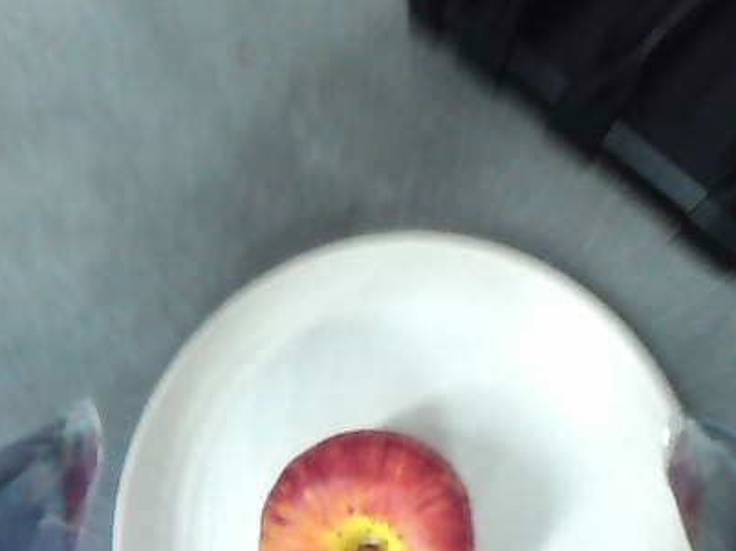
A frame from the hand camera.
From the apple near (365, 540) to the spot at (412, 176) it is 15.8 centimetres.
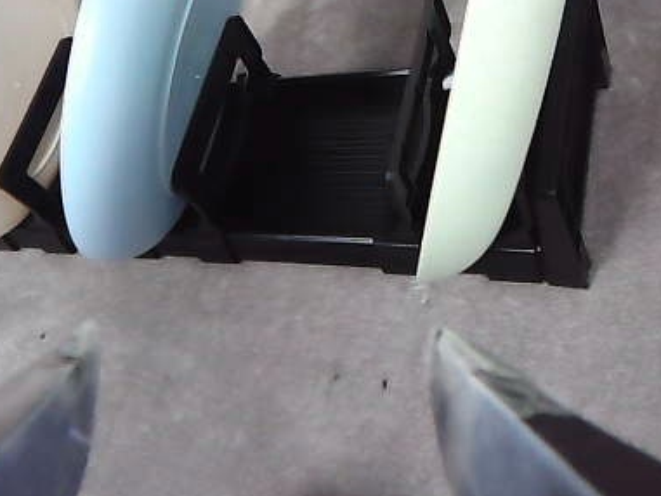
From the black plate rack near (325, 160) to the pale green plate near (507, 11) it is 22.3 centimetres.
